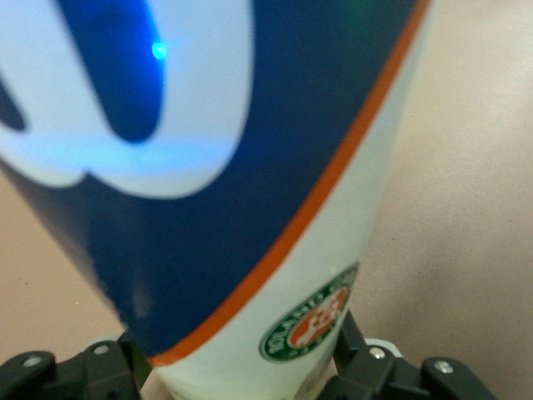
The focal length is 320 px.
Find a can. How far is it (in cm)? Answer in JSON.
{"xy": [275, 191], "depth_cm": 8.8}
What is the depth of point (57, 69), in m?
0.074
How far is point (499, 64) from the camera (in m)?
0.458
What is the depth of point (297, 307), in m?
0.086
